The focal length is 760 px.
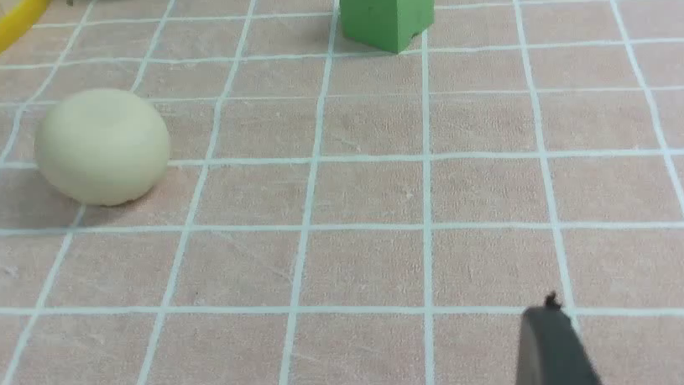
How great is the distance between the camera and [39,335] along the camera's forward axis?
0.28 meters

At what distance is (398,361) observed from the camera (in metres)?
0.26

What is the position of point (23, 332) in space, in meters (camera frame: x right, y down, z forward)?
(-0.118, 0.052, 0.280)

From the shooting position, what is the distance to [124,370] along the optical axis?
26.5cm

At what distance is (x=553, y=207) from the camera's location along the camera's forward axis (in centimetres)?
30.0

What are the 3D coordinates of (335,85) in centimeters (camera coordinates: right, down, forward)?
(-0.3, -5.2, 36.9)

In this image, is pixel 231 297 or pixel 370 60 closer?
pixel 231 297

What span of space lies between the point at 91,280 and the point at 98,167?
0.146 ft

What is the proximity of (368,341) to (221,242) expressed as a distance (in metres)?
0.08

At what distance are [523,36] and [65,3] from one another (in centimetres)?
27.0

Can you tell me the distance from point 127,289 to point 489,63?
0.657ft

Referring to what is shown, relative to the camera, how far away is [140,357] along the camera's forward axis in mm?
267

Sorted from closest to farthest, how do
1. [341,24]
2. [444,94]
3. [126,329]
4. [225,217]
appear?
[126,329] → [225,217] → [444,94] → [341,24]

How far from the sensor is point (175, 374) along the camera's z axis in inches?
10.28

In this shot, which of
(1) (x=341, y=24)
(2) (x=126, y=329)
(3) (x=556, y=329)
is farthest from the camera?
(1) (x=341, y=24)

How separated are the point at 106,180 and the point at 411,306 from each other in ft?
0.43

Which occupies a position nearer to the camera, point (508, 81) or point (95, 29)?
point (508, 81)

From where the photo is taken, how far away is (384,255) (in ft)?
0.95

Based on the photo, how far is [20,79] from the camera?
1.310 feet

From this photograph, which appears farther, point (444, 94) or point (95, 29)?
point (95, 29)

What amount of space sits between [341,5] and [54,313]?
20.5 centimetres

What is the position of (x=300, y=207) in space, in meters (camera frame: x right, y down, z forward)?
(-0.017, 0.006, 0.313)

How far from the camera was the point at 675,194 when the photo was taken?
0.30m
